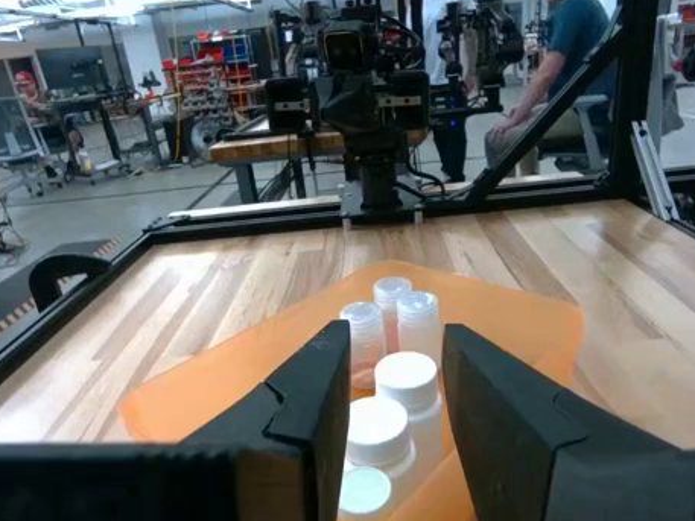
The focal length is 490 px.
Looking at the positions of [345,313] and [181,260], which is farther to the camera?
[181,260]

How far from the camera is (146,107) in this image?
479.7 cm

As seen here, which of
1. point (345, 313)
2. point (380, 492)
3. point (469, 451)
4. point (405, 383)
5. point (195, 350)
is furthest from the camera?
point (195, 350)

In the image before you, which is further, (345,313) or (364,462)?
(345,313)

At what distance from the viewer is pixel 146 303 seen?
2.030ft

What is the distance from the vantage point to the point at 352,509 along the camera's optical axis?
8.47 inches

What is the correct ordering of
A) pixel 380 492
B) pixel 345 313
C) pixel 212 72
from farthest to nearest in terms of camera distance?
pixel 212 72, pixel 345 313, pixel 380 492

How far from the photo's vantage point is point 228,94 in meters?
4.483

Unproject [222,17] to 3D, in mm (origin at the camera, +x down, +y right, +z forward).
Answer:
(-2298, -1177, 4668)

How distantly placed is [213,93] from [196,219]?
13.132ft

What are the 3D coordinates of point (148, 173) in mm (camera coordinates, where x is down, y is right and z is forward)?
(-898, -2065, 5144)

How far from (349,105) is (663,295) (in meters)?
0.381

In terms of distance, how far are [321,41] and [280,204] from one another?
1.293ft

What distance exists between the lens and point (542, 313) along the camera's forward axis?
35.1cm

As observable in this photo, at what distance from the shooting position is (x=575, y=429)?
6.1cm

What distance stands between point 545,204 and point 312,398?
0.792 metres

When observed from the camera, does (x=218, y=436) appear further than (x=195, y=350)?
No

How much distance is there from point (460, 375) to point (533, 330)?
11.61 inches

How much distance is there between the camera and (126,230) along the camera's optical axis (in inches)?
132.40

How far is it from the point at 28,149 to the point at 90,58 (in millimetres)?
1070

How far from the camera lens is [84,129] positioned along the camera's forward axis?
5.028 m

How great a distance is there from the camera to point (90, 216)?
3.862 metres

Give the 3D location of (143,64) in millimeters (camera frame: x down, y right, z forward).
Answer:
(-1954, -2029, 4933)
